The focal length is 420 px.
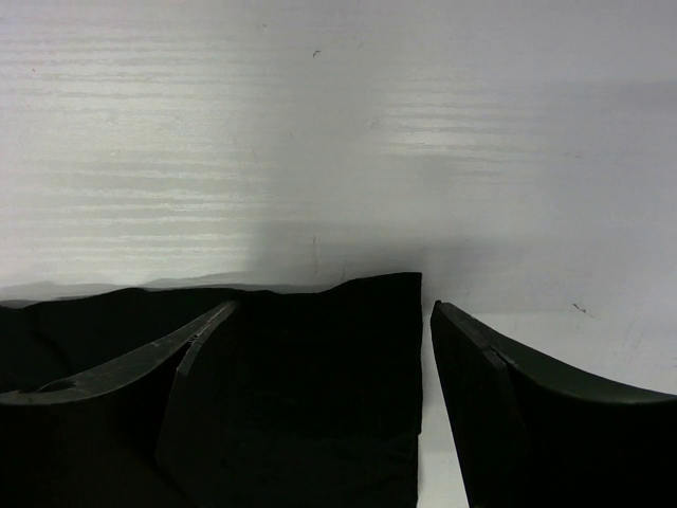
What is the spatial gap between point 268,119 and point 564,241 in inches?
4.44

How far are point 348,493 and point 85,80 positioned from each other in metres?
0.192

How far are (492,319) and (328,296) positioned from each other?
6.3cm

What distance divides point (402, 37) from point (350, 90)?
2.3 centimetres

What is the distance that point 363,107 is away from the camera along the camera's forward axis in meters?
0.136

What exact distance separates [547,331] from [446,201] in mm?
66

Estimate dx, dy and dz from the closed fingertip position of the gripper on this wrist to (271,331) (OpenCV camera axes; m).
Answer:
(-0.024, 0.010, 0.011)

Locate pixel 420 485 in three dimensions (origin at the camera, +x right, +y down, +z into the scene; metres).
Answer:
(0.038, 0.103, 0.183)

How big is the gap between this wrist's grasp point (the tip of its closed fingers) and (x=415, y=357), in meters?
0.039

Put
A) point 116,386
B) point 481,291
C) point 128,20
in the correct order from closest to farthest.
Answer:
point 116,386
point 128,20
point 481,291

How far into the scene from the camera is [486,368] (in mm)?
93

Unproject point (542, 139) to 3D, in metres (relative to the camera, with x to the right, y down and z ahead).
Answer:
(0.069, -0.038, 0.138)

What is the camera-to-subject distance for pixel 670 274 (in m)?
0.152

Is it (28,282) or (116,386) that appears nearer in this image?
(116,386)

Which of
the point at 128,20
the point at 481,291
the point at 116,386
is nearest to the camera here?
the point at 116,386

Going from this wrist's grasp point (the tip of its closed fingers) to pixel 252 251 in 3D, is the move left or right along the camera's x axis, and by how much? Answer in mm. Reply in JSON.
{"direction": "left", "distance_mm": 30}

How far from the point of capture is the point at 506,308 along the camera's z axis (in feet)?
0.514

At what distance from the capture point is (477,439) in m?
0.100

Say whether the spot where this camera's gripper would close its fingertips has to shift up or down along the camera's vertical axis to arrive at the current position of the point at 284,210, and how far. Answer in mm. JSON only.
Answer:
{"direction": "up", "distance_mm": 36}

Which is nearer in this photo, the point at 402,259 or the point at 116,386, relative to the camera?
the point at 116,386

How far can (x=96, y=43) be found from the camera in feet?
0.434

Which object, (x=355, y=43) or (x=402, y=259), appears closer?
(x=355, y=43)

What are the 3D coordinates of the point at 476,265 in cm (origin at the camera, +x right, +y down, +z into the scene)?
(5.2, 0.5, 15.2)

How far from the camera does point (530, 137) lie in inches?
5.44

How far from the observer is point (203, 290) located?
15.5 centimetres

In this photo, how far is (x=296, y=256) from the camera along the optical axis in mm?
152

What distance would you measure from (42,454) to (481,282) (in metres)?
0.137
